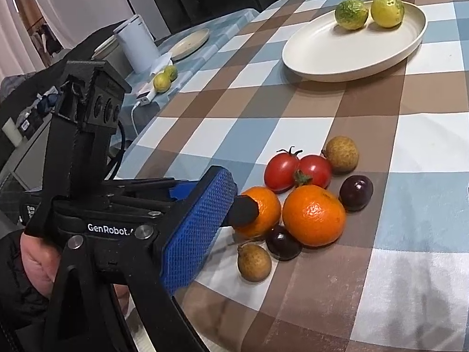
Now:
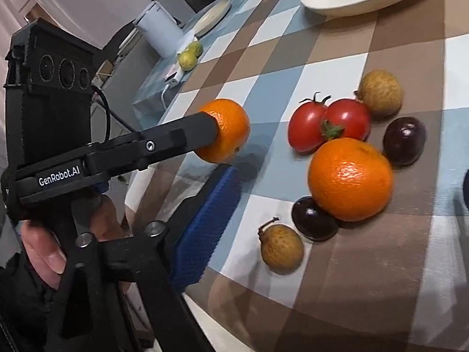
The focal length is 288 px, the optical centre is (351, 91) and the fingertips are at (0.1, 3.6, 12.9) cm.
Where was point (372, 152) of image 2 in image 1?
[332, 198]
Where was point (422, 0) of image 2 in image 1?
[386, 78]
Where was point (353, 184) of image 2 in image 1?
[317, 219]
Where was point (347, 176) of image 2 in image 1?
[314, 212]
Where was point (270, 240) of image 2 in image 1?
[247, 255]
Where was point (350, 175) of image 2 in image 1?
[316, 212]
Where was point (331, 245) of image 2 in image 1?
[293, 264]
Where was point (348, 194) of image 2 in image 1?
[313, 226]
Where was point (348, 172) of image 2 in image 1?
[315, 210]
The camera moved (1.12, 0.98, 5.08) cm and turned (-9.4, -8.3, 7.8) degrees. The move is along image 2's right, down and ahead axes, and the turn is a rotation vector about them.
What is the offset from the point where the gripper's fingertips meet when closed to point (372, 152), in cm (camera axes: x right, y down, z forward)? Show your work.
Same point in image 1: (332, 198)
Lens distortion: too large to triangulate
Estimated depth ≈ 13.1 cm
Right of the camera = (x − centre x) × depth ÷ focal length = (372 − 351) × 13.1 ÷ 288 = 1.0 cm
Down from the camera = (y − centre y) × depth ÷ focal length = (152 − 91) × 13.1 ÷ 288 = 2.8 cm
Offset = (right, down, depth) − fingertips = (1.0, 2.8, 13.1) − (0.1, 3.6, 12.9) = (0.9, -0.8, 0.2) cm
Would closing now pinch that exact spot? yes
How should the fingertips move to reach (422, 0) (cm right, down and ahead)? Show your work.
Same point in image 1: (386, 78)
Lens distortion: too large to triangulate
Estimated depth ≈ 24.1 cm
Right of the camera ≈ 6.4 cm
Down from the camera ≈ -8.1 cm
Offset = (right, down, depth) − fingertips = (6.4, -8.1, 24.1) − (0.1, 3.6, 12.9) = (6.3, -11.7, 11.2) cm
Would closing now pinch that exact spot? no
